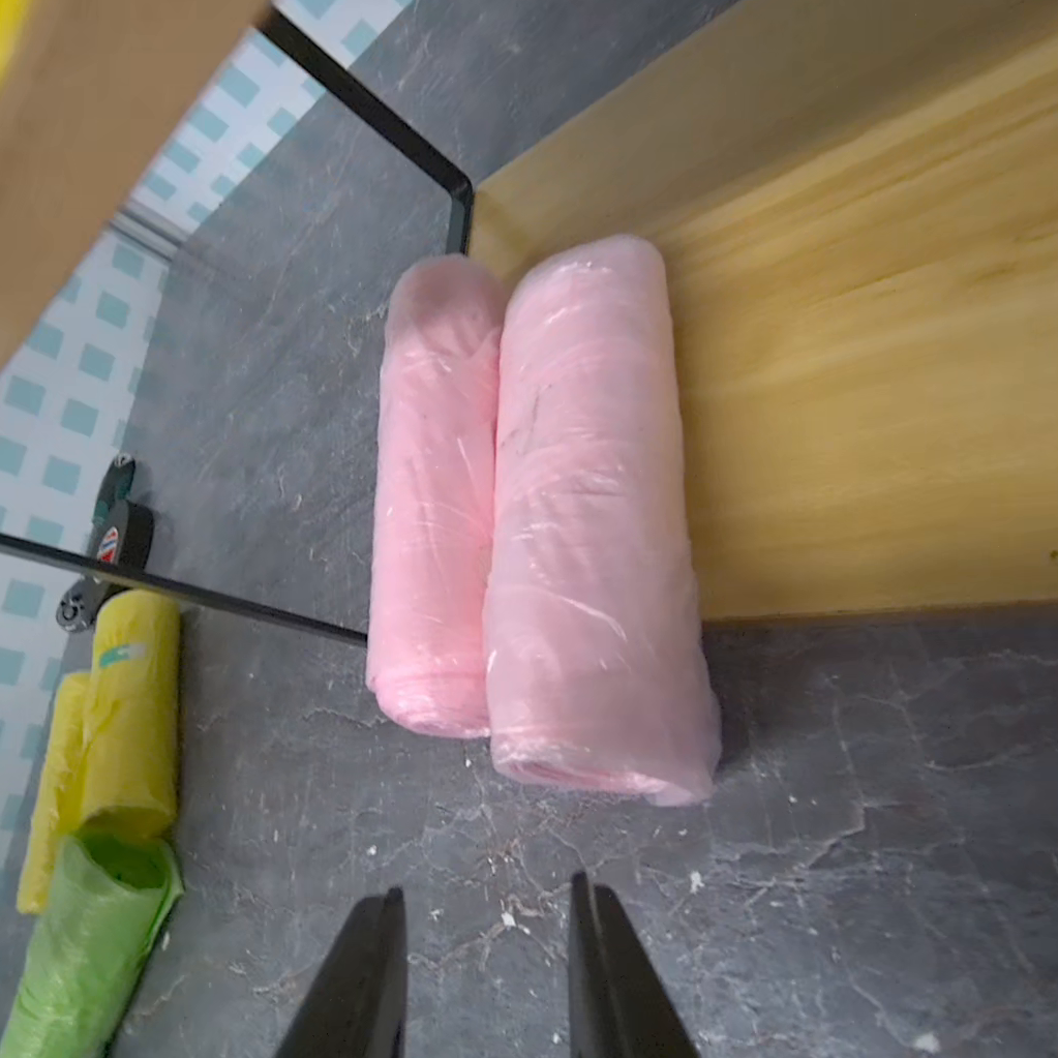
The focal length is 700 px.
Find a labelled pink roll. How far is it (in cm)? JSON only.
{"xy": [601, 700], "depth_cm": 14.1}
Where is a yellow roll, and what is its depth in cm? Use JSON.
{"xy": [132, 692], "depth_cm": 40.0}
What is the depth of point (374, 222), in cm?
41.7
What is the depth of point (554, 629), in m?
0.149
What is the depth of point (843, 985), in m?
0.147
